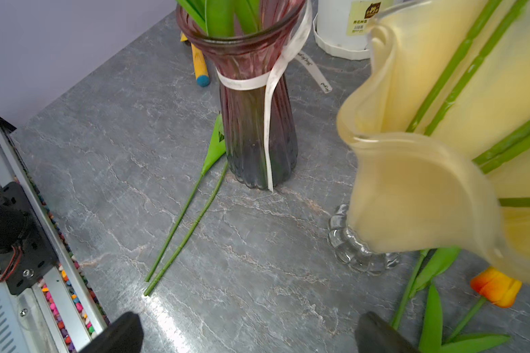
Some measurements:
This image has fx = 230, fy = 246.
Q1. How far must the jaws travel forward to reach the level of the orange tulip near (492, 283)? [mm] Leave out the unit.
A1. 112

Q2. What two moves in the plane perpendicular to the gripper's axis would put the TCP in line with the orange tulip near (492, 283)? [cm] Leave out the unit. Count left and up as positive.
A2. [-25.2, -9.2]

